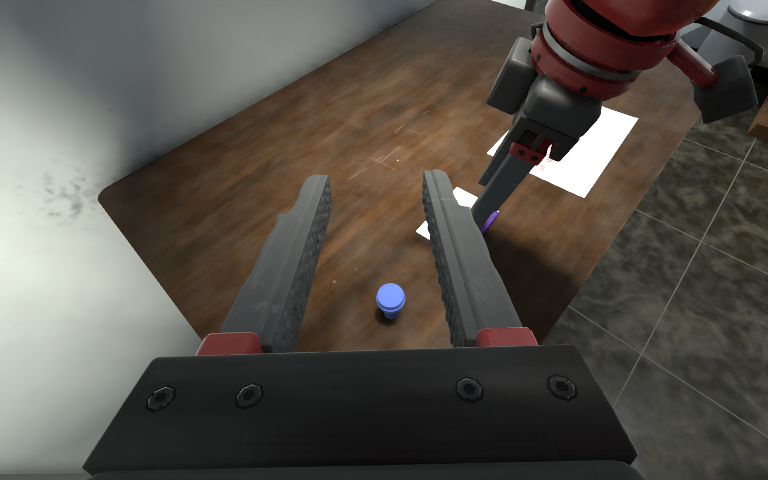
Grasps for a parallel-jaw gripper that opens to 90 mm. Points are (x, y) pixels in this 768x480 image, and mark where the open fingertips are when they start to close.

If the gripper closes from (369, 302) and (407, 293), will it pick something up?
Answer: Yes

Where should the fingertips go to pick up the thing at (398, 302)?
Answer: [[368, 309], [413, 305]]

